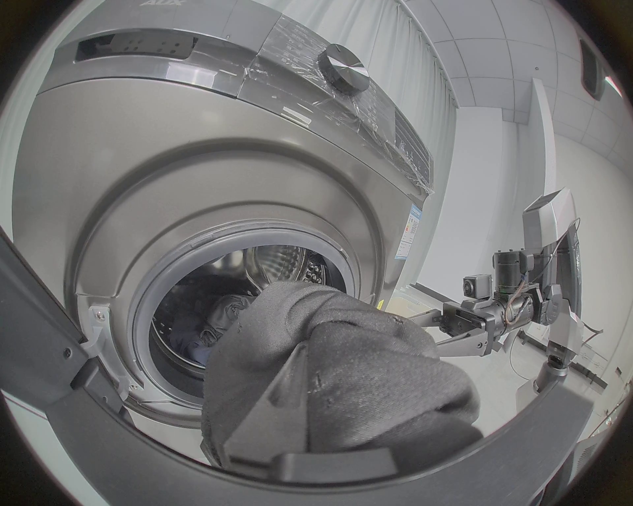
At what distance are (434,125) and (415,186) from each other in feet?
5.822

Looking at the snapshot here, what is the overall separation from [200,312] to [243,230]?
33.9 centimetres

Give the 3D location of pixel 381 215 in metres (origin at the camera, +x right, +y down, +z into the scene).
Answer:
(0.099, -0.055, 0.243)

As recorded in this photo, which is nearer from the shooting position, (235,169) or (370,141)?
(235,169)

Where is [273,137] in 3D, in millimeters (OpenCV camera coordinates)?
(-34, -94, 122)

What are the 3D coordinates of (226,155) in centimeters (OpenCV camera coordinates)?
(-6.9, -7.5, 11.2)

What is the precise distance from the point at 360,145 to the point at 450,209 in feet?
7.717

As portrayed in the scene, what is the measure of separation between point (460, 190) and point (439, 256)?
0.884 metres

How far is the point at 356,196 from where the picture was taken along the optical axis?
0.663 ft

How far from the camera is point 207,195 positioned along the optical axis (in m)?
0.118

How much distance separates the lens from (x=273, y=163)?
0.448 ft

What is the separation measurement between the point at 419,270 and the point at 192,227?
8.373 feet

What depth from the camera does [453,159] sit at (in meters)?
1.631

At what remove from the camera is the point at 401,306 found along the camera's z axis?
2.924 ft

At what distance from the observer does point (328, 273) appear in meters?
0.259

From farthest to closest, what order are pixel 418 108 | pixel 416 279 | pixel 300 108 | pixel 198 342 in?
pixel 416 279 → pixel 418 108 → pixel 198 342 → pixel 300 108

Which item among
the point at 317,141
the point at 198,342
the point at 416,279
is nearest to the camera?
the point at 317,141

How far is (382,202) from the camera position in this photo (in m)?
0.231

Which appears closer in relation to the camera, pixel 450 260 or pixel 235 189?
pixel 235 189

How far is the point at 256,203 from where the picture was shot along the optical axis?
0.145 meters

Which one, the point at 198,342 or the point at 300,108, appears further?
the point at 198,342

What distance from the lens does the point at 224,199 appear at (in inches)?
4.99

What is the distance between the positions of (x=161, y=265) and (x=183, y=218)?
4.2 centimetres
